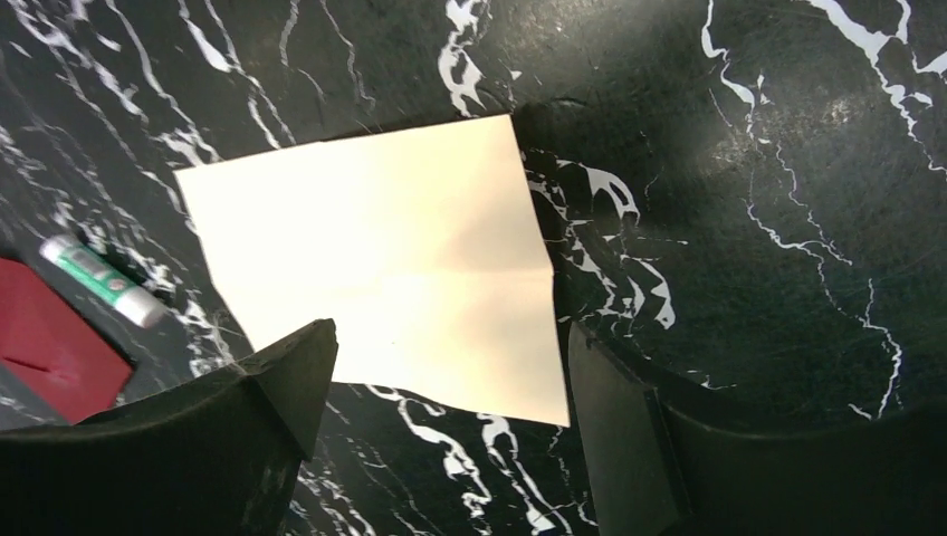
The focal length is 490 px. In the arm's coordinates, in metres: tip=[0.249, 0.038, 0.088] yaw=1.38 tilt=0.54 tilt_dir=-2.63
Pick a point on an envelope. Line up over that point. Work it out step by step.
Envelope: pixel (370, 231)
Spot straight below the gripper: (508, 250)
Gap right in the image ≈ -0.074 m
Gap up in the image ≈ -0.006 m (measured in the arm's xy plane; from this camera angle, the point appears above the landing spot)
Image right, in the arm's axes = (cos(yaw), sin(yaw)) = (cos(1.38), sin(1.38)) = (0.190, 0.982)
Image up, in the arm's axes = (-sin(yaw), cos(yaw)) = (-0.982, 0.190)
Move = gap right · image right + gap up · image up = -0.074 · (0.190, 0.982) + (-0.006) · (-0.982, 0.190) = (-0.008, -0.074) m
Target = tip + move = (0.249, 0.038) + (-0.008, -0.074) = (0.241, -0.036) m
Length of the move = √((-0.008)² + (-0.074)²) = 0.074 m
Lined up before moving (within 0.02 m)? 0.074 ≥ 0.02, so no
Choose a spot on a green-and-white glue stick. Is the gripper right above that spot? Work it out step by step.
Green-and-white glue stick: pixel (64, 250)
Spot straight below the gripper: (508, 250)
Gap right in the image ≈ -0.300 m
Gap up in the image ≈ -0.046 m
Image right, in the arm's axes = (cos(yaw), sin(yaw)) = (cos(1.38), sin(1.38)) = (0.190, 0.982)
Image up, in the arm's axes = (-sin(yaw), cos(yaw)) = (-0.982, 0.190)
Move = gap right · image right + gap up · image up = -0.300 · (0.190, 0.982) + (-0.046) · (-0.982, 0.190) = (-0.012, -0.303) m
Target = tip + move = (0.249, 0.038) + (-0.012, -0.303) = (0.237, -0.265) m
Length of the move = √((-0.012)² + (-0.303)²) = 0.303 m
Lined up (within 0.02 m)? 0.303 ≥ 0.02, so no
